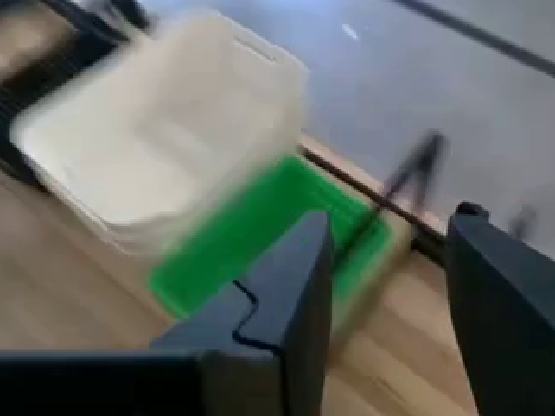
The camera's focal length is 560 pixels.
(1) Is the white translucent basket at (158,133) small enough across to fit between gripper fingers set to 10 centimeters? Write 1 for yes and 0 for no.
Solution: 0
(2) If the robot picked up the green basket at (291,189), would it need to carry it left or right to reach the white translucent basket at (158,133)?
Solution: left
